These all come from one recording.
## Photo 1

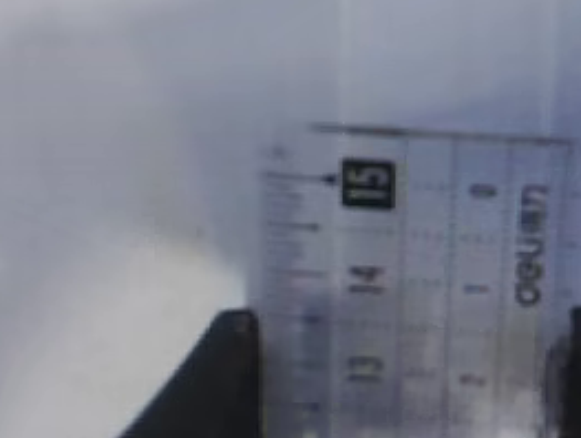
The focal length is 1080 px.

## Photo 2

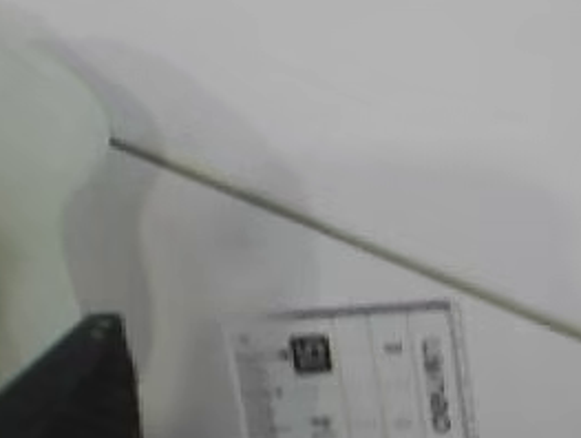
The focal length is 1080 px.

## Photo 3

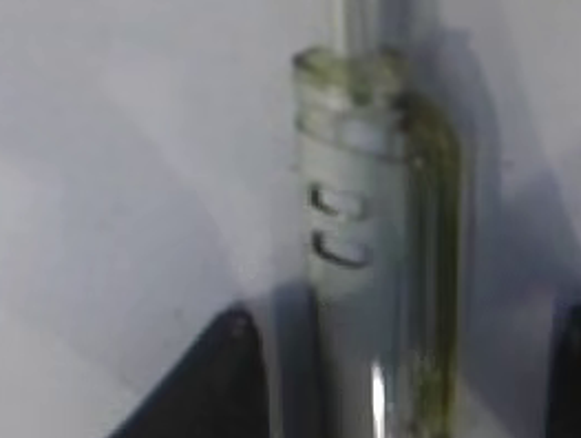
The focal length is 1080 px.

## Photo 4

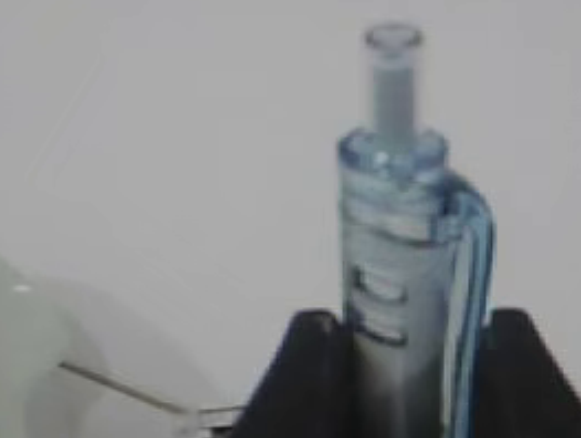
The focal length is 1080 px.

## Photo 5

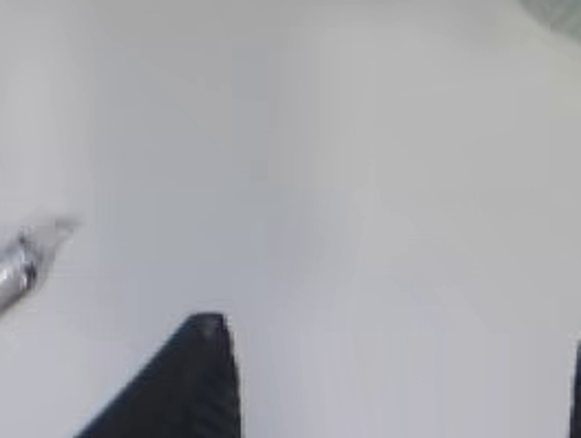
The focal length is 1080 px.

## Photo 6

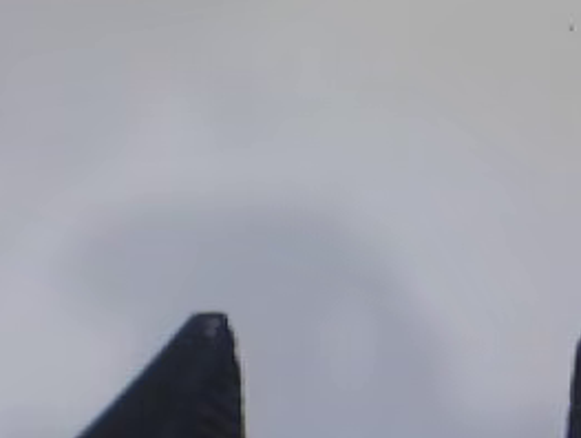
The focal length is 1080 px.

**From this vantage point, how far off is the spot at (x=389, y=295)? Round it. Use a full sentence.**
The spot at (x=389, y=295) lies at roughly 14 inches from the camera.

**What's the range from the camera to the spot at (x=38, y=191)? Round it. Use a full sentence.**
The estimated depth of the spot at (x=38, y=191) from the camera is 15 inches.

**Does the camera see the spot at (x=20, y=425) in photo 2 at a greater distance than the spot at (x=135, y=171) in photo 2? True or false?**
false

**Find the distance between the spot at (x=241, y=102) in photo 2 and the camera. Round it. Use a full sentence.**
From where the picture was taken, the spot at (x=241, y=102) in photo 2 is about 13 inches away.

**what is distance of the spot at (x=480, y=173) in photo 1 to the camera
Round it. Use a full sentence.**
From the lens, the spot at (x=480, y=173) in photo 1 is about 4 inches away.

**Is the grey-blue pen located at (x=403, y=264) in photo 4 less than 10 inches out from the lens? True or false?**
true

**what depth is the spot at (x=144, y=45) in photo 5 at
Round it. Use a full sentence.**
The depth of the spot at (x=144, y=45) in photo 5 is 15 inches.

